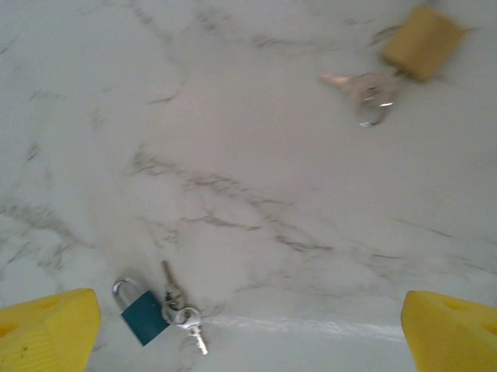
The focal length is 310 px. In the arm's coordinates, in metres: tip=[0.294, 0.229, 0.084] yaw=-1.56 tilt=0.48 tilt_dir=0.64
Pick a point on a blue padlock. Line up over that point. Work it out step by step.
Blue padlock: at (143, 315)
Going straight down, the gripper lands at: (291, 249)
Offset right in the picture ≈ -0.084 m
Offset up in the picture ≈ -0.044 m
Picture right, in the arm's axes = (cos(yaw), sin(yaw)) = (cos(-1.56), sin(-1.56)) = (0.011, -1.000)
Picture up, in the arm's axes = (-sin(yaw), cos(yaw)) = (1.000, 0.011)
Move = offset right × picture right + offset up × picture up = -0.084 × (0.011, -1.000) + (-0.044) × (1.000, 0.011) = (-0.045, 0.084) m
Goal = tip + move = (0.294, 0.229) + (-0.045, 0.084) = (0.249, 0.313) m
Distance to move = √((-0.045)² + 0.084²) = 0.095 m
Lined up to begin with (within 0.02 m)? 0.095 ≥ 0.02, so no
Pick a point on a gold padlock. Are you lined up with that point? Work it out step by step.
Gold padlock: at (423, 32)
Going straight down, the gripper lands at: (291, 249)
Offset right in the picture ≈ 0.058 m
Offset up in the picture ≈ 0.100 m
Picture right, in the arm's axes = (cos(yaw), sin(yaw)) = (cos(-1.56), sin(-1.56)) = (0.011, -1.000)
Picture up, in the arm's axes = (-sin(yaw), cos(yaw)) = (1.000, 0.011)
Move = offset right × picture right + offset up × picture up = 0.058 × (0.011, -1.000) + 0.100 × (1.000, 0.011) = (0.101, -0.057) m
Goal = tip + move = (0.294, 0.229) + (0.101, -0.057) = (0.395, 0.172) m
Distance to move = √(0.101² + (-0.057)²) = 0.116 m
Lined up (within 0.02 m)? 0.116 ≥ 0.02, so no
